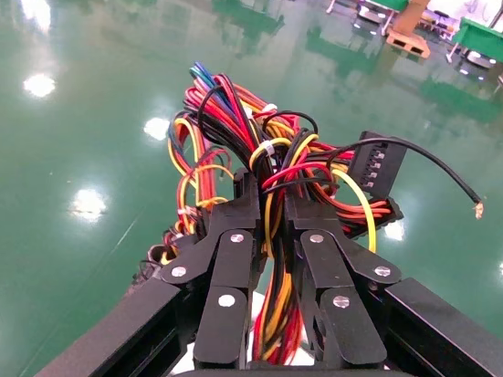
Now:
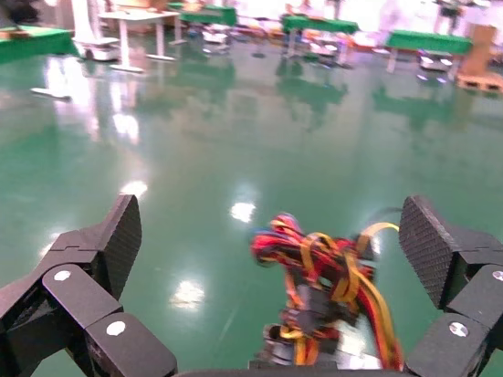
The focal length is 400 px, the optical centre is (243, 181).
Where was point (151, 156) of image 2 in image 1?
[63, 50]
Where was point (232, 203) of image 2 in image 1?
[146, 116]
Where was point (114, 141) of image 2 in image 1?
[17, 23]
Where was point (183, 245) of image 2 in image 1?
[85, 152]
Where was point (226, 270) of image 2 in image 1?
[129, 184]
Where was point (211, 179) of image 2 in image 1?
[126, 87]
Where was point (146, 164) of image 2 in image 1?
[55, 58]
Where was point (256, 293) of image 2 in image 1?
[156, 211]
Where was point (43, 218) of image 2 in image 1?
out of view
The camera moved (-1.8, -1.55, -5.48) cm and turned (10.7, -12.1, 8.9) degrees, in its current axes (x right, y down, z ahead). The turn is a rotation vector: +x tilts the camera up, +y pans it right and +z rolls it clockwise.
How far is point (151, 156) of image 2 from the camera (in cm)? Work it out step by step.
In image 1: (63, 50)
Lens distortion: small
With the camera's turn undone = (63, 50) rotated by (-10.7, 12.1, -8.9) degrees = (151, 155)
Parallax in y = 155 - 156 = -1 px, too small to triangulate
Depth ~ 280.6 cm
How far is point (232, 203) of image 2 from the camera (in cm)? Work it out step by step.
In image 1: (146, 116)
Lens distortion: small
With the camera's turn undone = (146, 116) rotated by (-10.7, 12.1, -8.9) degrees = (230, 201)
Parallax in x = 230 - 232 = -2 px, too small to triangulate
Depth ~ 231.8 cm
